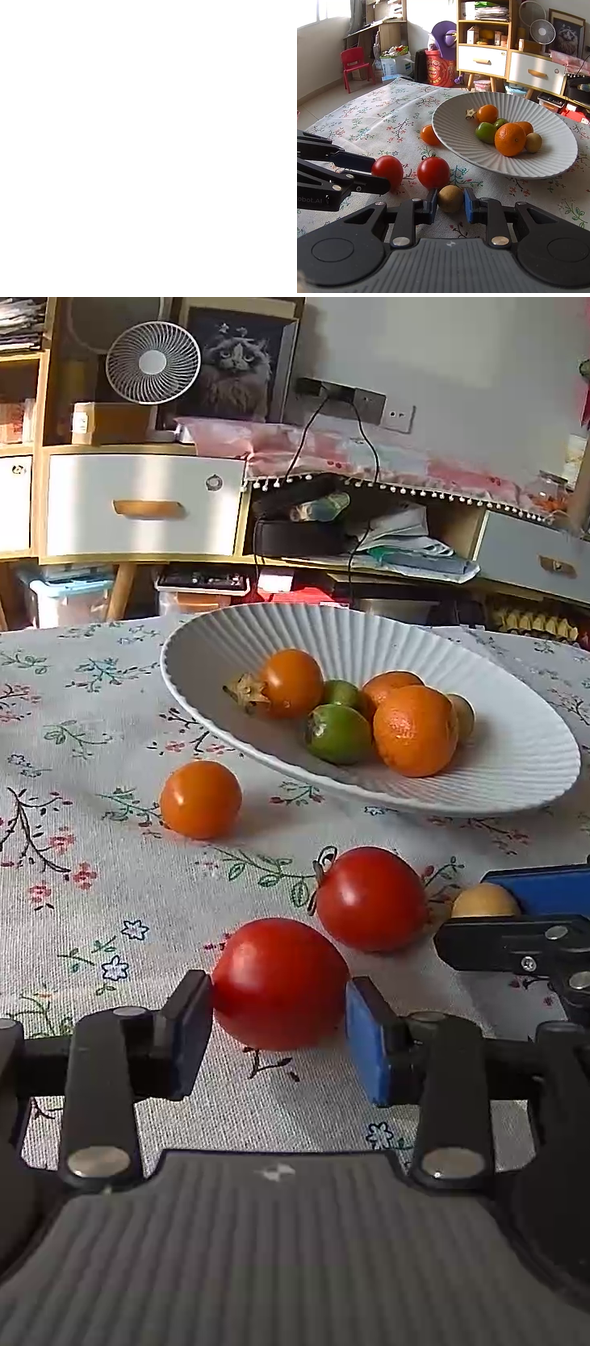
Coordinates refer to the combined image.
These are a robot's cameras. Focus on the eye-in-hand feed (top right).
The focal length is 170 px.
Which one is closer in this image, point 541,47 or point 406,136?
point 406,136

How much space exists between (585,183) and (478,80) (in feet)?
3.789

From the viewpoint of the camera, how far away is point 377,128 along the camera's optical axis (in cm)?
28.6

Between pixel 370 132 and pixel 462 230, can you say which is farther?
pixel 370 132

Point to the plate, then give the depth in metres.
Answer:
[553,162], 0.164 metres

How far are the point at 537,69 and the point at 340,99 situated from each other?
5.647ft

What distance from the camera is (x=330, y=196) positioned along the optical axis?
0.089m

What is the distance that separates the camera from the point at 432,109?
0.334 meters

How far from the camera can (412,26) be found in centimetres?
141.0

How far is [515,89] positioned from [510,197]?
108.0 cm

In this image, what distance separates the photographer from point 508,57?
0.893 m

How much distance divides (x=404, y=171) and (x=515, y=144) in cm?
14.0

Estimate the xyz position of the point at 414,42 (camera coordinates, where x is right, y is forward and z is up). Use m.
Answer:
(-0.317, 1.511, 1.103)

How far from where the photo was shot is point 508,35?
2.682 ft

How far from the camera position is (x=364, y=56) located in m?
1.663

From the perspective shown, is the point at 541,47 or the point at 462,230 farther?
the point at 541,47

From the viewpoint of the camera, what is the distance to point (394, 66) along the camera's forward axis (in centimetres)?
140.4

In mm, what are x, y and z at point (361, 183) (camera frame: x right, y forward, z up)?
(-72, 132, -31)
